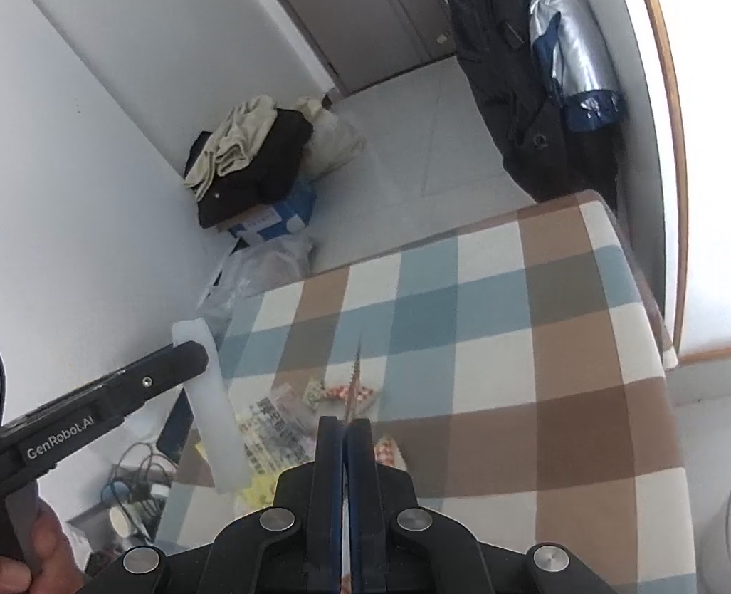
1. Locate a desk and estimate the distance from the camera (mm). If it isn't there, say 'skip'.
(546, 364), 294 millimetres
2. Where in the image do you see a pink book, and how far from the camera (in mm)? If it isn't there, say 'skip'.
skip
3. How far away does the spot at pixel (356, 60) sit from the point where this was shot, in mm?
2418 millimetres
